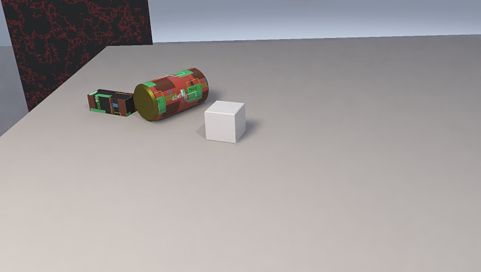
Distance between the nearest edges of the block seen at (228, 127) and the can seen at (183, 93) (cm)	8.0
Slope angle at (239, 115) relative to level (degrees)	89
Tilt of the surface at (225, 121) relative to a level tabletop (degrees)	90
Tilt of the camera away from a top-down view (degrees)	65
